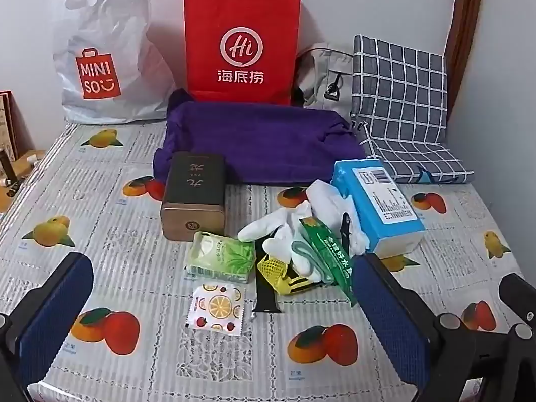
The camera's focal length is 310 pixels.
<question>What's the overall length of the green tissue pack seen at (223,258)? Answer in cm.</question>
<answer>8.0</answer>
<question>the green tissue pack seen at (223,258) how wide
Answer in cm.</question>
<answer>5.4</answer>
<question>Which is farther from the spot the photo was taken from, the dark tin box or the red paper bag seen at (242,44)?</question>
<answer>red paper bag</answer>
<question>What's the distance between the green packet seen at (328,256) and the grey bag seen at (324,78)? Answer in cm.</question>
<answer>43.8</answer>
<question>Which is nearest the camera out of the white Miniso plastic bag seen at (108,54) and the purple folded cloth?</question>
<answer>white Miniso plastic bag</answer>
